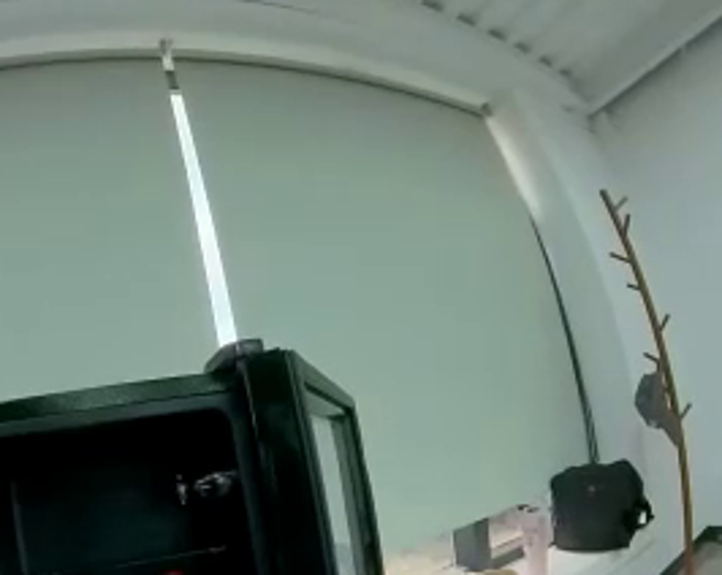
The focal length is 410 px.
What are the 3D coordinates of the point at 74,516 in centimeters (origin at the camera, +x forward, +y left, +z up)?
(42.3, 39.4, -31.7)

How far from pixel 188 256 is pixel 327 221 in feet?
1.711

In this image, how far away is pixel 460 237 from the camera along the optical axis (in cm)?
190.6

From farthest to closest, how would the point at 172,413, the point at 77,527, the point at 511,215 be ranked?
1. the point at 511,215
2. the point at 77,527
3. the point at 172,413

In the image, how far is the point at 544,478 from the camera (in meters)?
1.673

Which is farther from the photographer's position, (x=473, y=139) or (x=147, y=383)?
(x=473, y=139)

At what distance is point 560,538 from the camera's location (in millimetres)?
1525

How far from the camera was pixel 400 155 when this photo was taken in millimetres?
1929

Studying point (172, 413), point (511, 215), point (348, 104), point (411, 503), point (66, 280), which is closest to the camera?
point (172, 413)

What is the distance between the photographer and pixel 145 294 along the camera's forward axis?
106.7 cm

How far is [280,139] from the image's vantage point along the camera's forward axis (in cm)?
159.4

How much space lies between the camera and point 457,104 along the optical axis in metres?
2.425

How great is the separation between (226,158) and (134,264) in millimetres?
529

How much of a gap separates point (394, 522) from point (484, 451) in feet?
1.593

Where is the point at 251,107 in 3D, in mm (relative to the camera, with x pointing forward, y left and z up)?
(1602, 371, 708)

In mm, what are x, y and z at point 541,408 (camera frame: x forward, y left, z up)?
(1805, -791, -461)

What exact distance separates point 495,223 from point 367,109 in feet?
2.483

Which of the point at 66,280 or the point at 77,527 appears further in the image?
the point at 66,280

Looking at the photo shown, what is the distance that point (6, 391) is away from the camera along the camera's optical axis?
2.454 ft

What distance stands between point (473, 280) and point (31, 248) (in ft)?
5.320

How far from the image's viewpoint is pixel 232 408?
34.0 cm

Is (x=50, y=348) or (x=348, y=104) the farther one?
(x=348, y=104)

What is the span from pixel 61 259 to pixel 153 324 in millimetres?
336
